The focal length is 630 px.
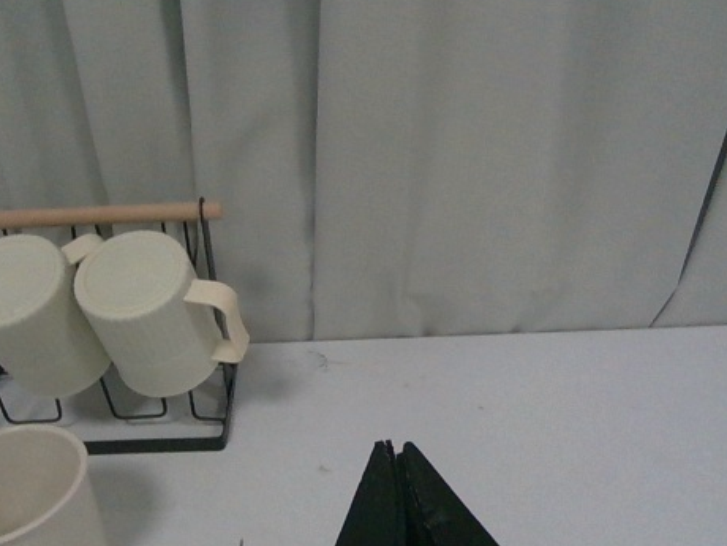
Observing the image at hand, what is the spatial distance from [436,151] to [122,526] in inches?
14.28

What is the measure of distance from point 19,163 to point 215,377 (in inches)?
9.20

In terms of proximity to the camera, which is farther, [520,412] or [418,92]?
[520,412]

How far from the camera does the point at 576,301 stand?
61.6 cm

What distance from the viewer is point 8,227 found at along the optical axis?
0.441 metres

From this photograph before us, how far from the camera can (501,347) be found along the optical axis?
617 millimetres

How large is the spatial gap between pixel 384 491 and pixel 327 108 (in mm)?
423

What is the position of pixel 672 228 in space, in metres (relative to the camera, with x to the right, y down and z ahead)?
(0.266, -0.037, 0.564)

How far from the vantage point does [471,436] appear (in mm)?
500

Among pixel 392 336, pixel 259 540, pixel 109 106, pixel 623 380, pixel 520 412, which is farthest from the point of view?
pixel 392 336

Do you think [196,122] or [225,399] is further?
[225,399]

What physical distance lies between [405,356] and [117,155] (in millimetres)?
310

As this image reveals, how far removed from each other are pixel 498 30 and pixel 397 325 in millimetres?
274

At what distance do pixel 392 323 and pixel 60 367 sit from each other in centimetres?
30.7

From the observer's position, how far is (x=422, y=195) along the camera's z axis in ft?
1.742

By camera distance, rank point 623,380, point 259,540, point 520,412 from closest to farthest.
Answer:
point 259,540
point 520,412
point 623,380

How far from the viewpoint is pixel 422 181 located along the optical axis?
524 mm

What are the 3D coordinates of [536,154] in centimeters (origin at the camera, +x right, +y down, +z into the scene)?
(13.9, -9.5, 52.4)

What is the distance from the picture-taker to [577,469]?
472 millimetres

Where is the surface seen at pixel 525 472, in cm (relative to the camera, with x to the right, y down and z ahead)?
(12.0, 14.8, 46.6)

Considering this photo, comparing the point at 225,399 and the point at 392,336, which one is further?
the point at 392,336

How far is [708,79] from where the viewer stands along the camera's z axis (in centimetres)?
49.3

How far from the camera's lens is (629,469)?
0.472 meters
